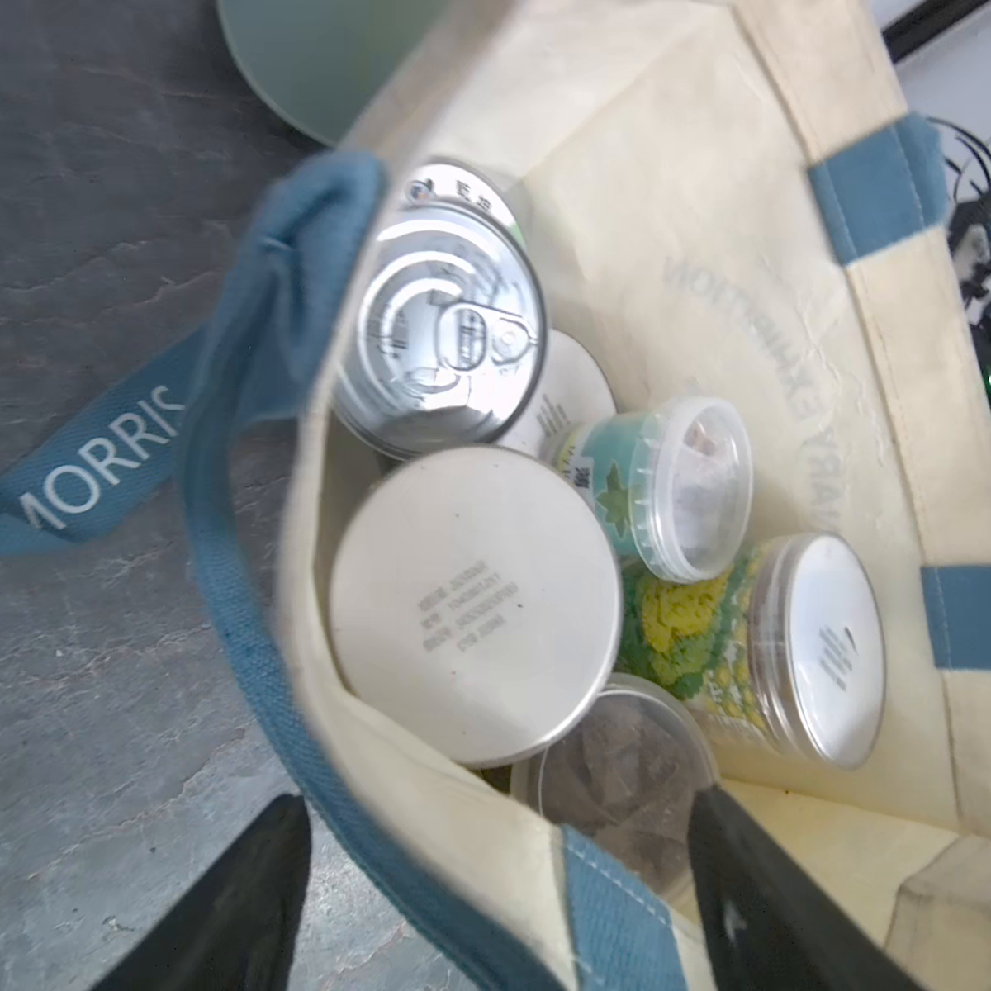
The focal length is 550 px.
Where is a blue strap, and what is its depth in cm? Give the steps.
Location: (879, 183)
Opposite edges: (860, 139), (907, 237)
Span in pixels = √((907 − 860)² + (237 − 139)²) = 109 px
True span ≈ 3.6 cm
Distance = focal length × true span / span in pixels = 550 × 3.6 / 109 = 18.2 cm
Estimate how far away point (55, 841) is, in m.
0.211
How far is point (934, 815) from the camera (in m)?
0.215
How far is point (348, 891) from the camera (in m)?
0.271
